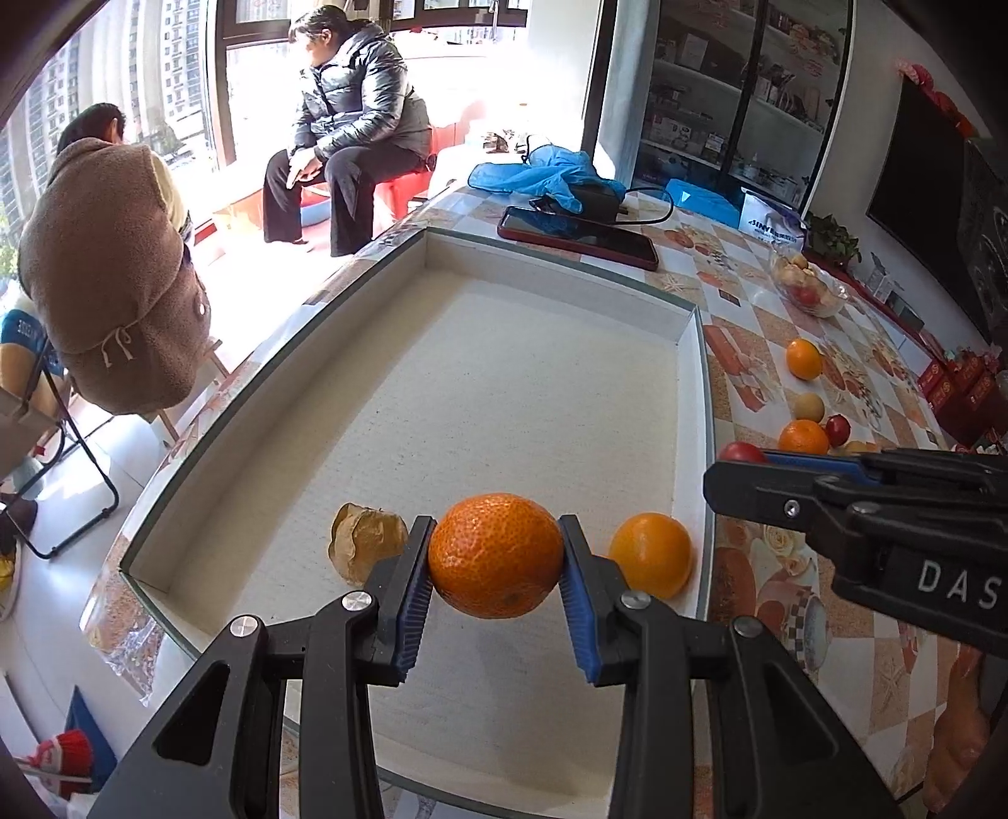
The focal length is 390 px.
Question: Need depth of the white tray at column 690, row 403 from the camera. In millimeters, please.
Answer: 201 mm

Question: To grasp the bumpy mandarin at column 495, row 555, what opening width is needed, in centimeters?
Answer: 4 cm

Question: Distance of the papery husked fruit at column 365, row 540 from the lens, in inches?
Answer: 5 in

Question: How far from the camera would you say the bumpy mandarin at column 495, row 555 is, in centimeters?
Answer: 9 cm

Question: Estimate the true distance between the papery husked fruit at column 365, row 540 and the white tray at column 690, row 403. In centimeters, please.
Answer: 18 cm

